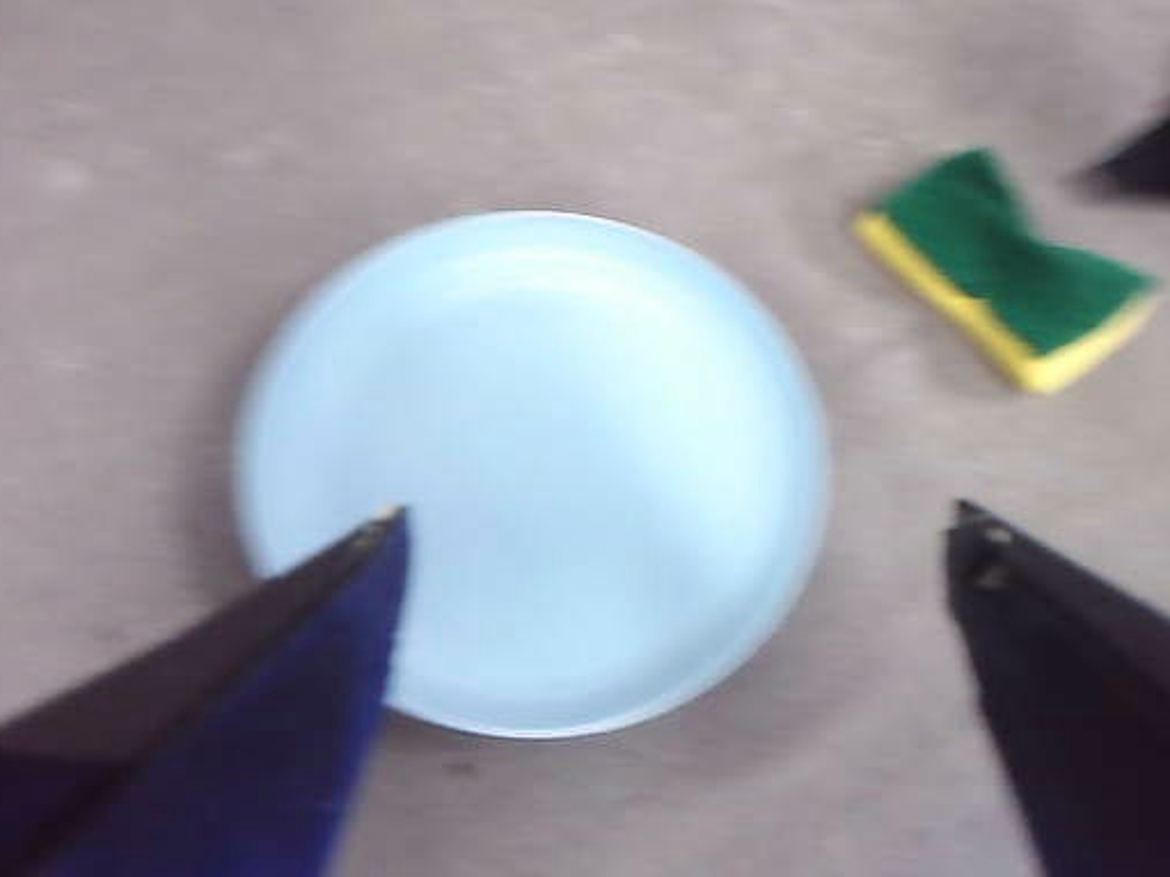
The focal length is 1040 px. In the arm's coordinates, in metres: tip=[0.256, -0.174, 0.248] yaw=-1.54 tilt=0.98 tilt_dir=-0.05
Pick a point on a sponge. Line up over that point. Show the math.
Sponge: at (1006, 264)
Where the gripper would land: (600, 854)
Gap right in the image ≈ 0.160 m
Gap up in the image ≈ 0.217 m
Image right, in the arm's axes = (cos(yaw), sin(yaw)) = (cos(-1.54), sin(-1.54)) = (0.031, -1.000)
Image up, in the arm's axes = (-sin(yaw), cos(yaw)) = (1.000, 0.031)
Move = gap right × image right + gap up × image up = 0.160 × (0.031, -1.000) + 0.217 × (1.000, 0.031) = (0.222, -0.153) m
Goal = tip + move = (0.256, -0.174) + (0.222, -0.153) = (0.478, -0.327) m
Distance to move = √(0.222² + (-0.153)²) = 0.270 m
Lined up before moving (within 0.02 m)? 0.270 ≥ 0.02, so no
